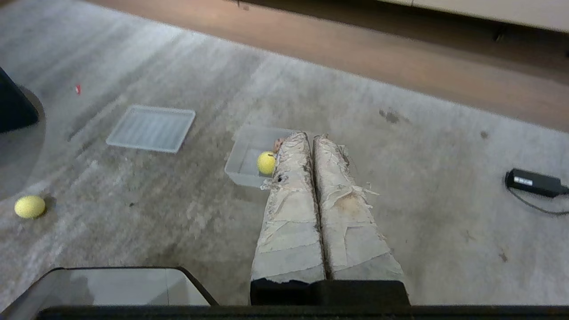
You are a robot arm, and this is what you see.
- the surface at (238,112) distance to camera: 1.037 m
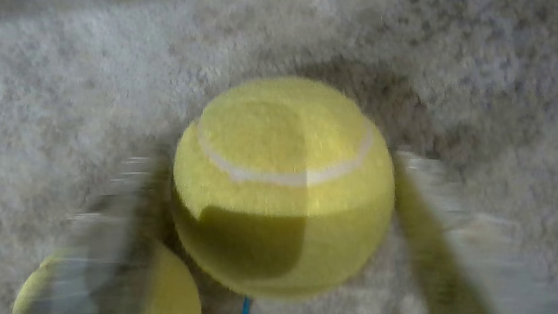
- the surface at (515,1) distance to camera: 0.144 m
